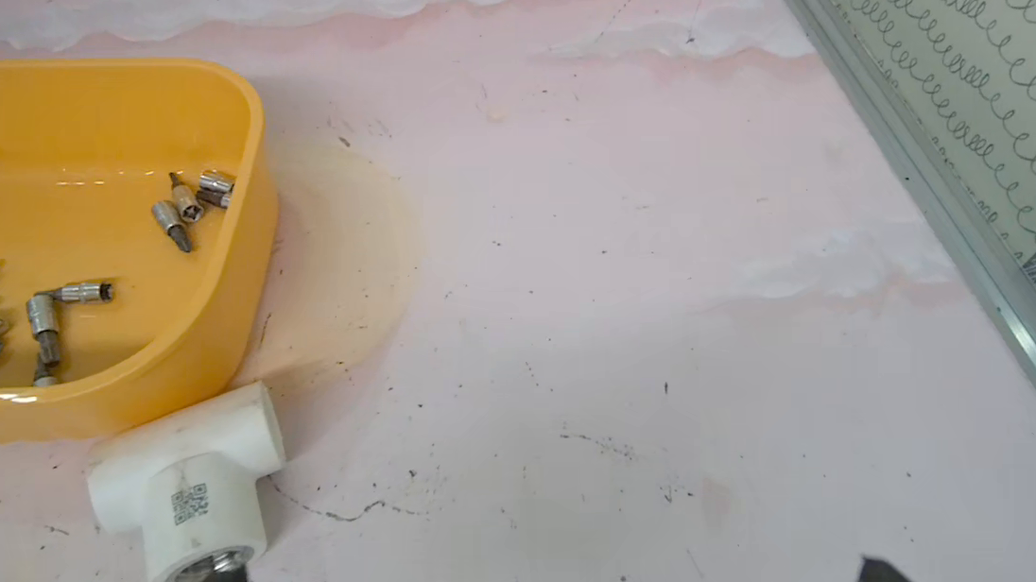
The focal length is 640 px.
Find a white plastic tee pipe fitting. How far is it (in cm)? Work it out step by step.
Pixel: (174, 475)
Endpoints: (166, 416), (221, 553)
Apparent size = √((221 − 166)² + (553 − 416)²) = 148 px
Actual size ≈ 5.3 cm
Depth = focal length × actual size ÷ apparent size = 640 × 5.3 ÷ 148 = 22.9 cm
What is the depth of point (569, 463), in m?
0.266
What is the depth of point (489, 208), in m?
0.341
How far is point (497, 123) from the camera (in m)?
0.378
